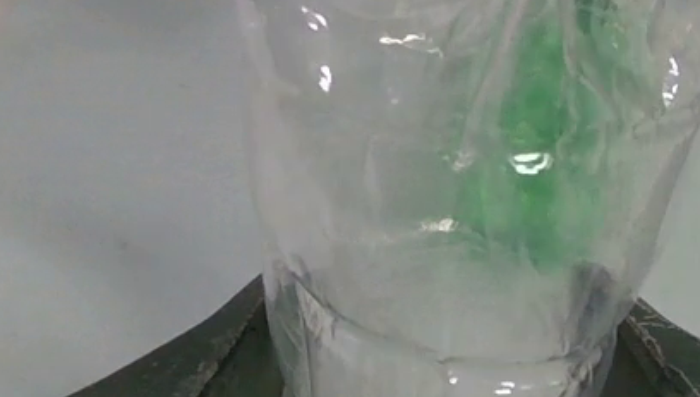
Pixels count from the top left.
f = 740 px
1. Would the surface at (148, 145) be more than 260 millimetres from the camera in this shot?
Yep
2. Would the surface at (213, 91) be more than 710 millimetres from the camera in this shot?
Nope
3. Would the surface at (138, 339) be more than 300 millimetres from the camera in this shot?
Yep
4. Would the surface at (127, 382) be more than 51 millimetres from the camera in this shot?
Yep
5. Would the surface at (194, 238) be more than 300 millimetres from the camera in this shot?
Yep
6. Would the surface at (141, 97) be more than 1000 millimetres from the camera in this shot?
Nope
